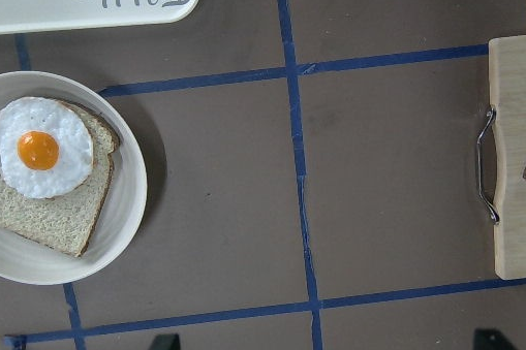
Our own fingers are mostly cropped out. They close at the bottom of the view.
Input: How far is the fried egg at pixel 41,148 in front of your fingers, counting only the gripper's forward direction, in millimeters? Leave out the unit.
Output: 273
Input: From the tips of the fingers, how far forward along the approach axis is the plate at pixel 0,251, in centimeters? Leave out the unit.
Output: 29.3
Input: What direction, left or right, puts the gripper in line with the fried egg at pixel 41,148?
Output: left
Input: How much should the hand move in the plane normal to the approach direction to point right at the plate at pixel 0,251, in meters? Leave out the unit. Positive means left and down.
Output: 0.288, 0.054
